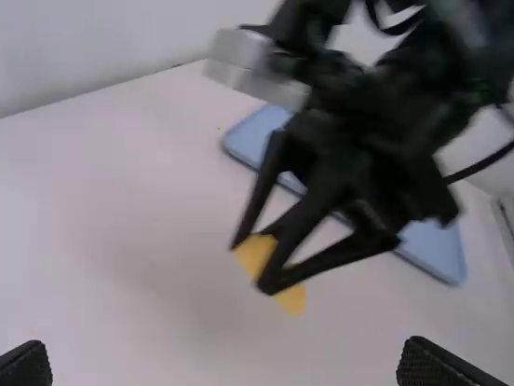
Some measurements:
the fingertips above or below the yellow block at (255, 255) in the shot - below
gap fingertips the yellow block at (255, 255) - 0.130 m
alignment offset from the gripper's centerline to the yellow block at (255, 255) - right 0.019 m / down 0.041 m
